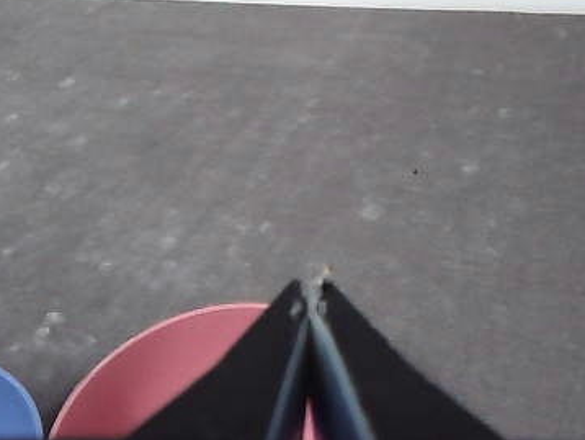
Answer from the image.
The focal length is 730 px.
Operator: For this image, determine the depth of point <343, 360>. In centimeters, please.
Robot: 9.9
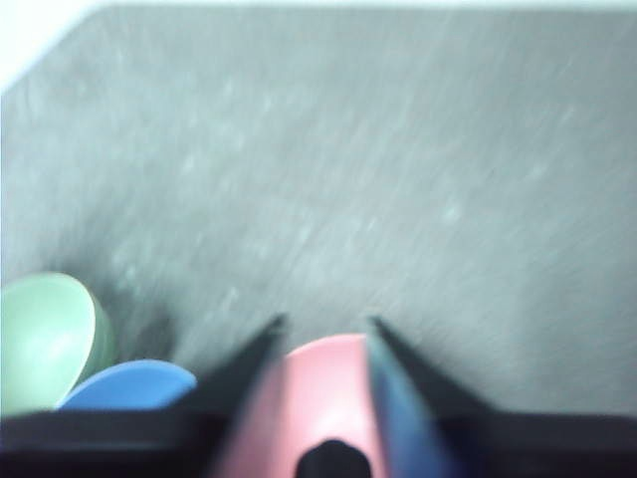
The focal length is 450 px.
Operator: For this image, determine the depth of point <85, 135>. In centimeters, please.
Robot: 62.9
